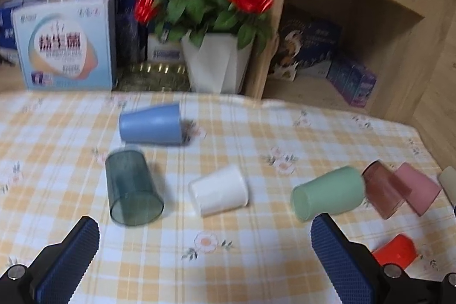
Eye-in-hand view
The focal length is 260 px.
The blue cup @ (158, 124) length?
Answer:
Looks like 10.7 cm.
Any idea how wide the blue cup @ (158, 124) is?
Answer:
roughly 6.1 cm
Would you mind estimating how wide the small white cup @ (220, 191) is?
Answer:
Approximately 7.6 cm.
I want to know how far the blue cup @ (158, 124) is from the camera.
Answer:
I'd say 43.1 cm.
